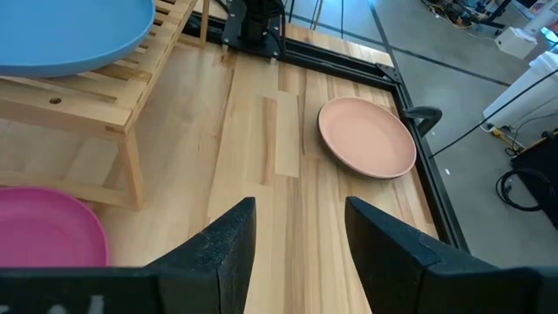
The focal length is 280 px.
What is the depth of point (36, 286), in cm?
3.5
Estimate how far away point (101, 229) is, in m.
0.310
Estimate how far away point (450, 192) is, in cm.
183.6
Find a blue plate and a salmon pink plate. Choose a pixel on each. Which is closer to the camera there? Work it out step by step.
Blue plate: pixel (64, 36), depth ≈ 25.9 cm
Salmon pink plate: pixel (367, 138), depth ≈ 57.6 cm
Compare the depths: 25.9 < 57.6
Closer: blue plate
